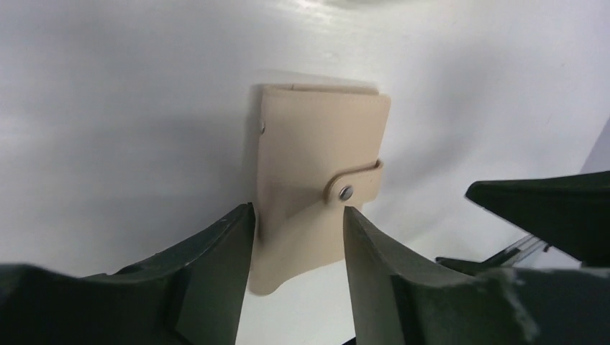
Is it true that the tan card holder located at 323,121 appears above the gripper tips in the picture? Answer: Yes.
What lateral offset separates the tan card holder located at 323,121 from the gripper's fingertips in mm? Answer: Lining my fingers up with the tan card holder located at 323,121 takes a sideways move of 11 mm right.
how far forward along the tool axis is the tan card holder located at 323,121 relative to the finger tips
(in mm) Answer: For the fingertips to be even with the tan card holder located at 323,121, the arm must advance 29 mm.
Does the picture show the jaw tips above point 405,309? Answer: Yes.
